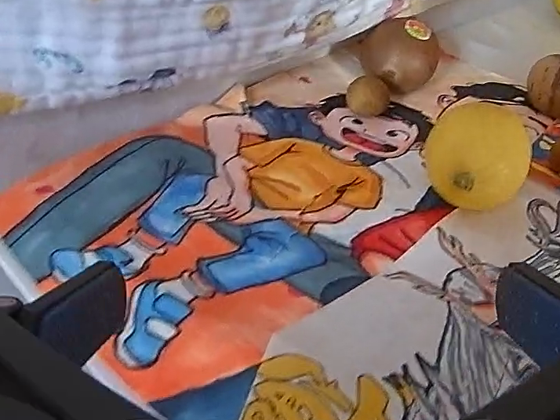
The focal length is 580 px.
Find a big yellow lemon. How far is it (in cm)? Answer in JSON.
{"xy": [477, 157], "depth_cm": 26.8}
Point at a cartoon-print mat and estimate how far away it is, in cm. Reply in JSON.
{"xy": [275, 179], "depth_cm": 29.7}
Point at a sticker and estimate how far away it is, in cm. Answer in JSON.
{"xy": [419, 29], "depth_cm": 39.4}
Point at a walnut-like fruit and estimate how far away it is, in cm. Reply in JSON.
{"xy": [558, 85], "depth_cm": 38.5}
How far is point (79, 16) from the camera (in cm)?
22.2
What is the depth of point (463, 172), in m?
0.268
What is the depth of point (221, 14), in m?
0.271
